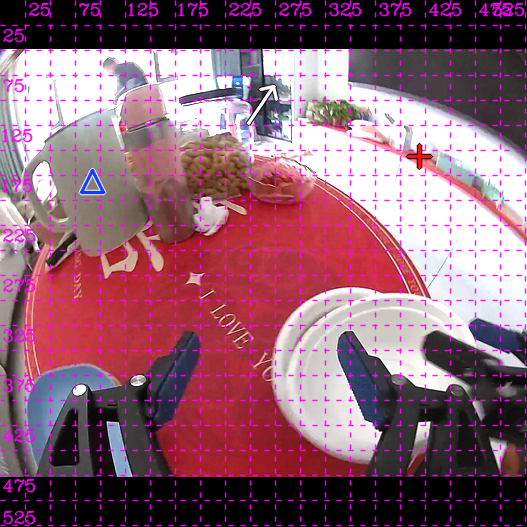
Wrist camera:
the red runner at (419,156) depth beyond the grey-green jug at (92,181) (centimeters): 88.4
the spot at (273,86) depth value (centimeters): 176.4
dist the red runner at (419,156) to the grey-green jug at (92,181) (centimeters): 171.7
